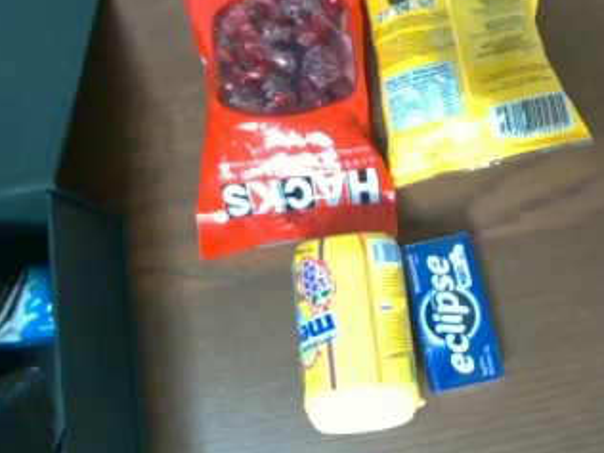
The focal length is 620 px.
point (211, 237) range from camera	35.7 cm
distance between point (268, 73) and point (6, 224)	15.7 cm
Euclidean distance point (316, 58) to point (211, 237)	11.7 cm
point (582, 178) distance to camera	34.5 cm
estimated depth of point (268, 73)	34.4 cm
